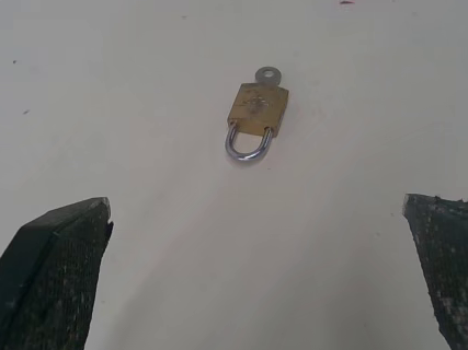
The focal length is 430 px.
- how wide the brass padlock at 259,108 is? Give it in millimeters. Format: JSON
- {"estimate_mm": 24}
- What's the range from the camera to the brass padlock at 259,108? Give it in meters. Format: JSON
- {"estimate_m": 0.20}
